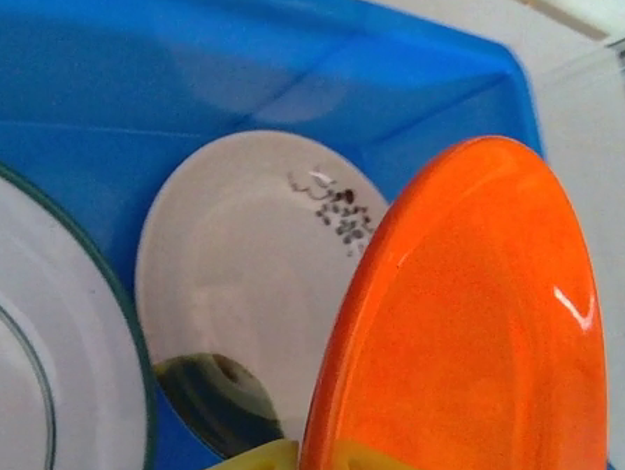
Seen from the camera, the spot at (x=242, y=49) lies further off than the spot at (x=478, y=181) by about 5 cm.
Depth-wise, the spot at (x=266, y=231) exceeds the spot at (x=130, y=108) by 5 cm.
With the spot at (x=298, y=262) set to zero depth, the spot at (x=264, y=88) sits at -5 cm.
